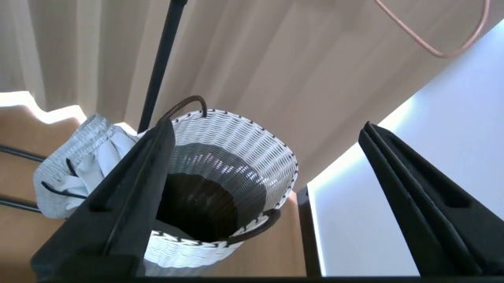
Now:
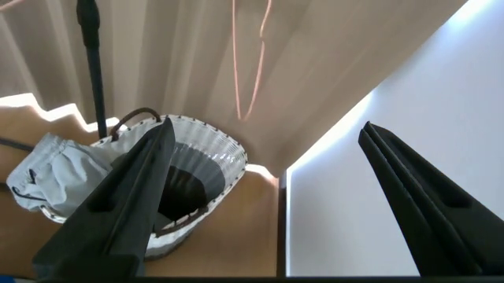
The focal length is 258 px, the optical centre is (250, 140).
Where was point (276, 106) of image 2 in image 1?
[309, 111]
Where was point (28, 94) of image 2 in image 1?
[24, 92]
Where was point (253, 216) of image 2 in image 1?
[278, 234]
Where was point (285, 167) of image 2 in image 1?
[307, 181]
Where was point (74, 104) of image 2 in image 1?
[78, 106]
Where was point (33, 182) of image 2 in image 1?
[74, 175]
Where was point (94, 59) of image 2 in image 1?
[176, 18]
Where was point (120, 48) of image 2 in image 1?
[153, 38]
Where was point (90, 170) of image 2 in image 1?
hidden
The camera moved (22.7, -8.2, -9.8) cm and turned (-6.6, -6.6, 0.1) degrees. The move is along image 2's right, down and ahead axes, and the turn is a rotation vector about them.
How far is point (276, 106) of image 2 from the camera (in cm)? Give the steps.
Match in image 1: (309, 111)
Lens distortion: small
With the camera's turn undone = (309, 111) rotated by (6.6, 6.6, -0.1) degrees = (343, 79)
Disparity in x = 343 - 276 = 67 px
Pixels from centre = 343 - 250 = 93 px
Depth = (focal length * move right - pixels from centre * move ahead) / disparity = (258 * 22.7 - 93 * (-9.8)) / 67 = (5856.6 - (-911.4)) / 67 = 6768 / 67 = 101.0 cm
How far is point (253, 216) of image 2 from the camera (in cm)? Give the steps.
Match in image 1: (278, 234)
Lens distortion: small
With the camera's turn undone = (278, 234) rotated by (6.6, 6.6, -0.1) degrees = (307, 203)
Disparity in x = 307 - 253 = 54 px
Pixels from centre = 307 - 250 = 57 px
Depth = (focal length * move right - pixels from centre * move ahead) / disparity = (258 * 22.7 - 57 * (-9.8)) / 54 = (5856.6 - (-558.6)) / 54 = 6415.2 / 54 = 118.8 cm
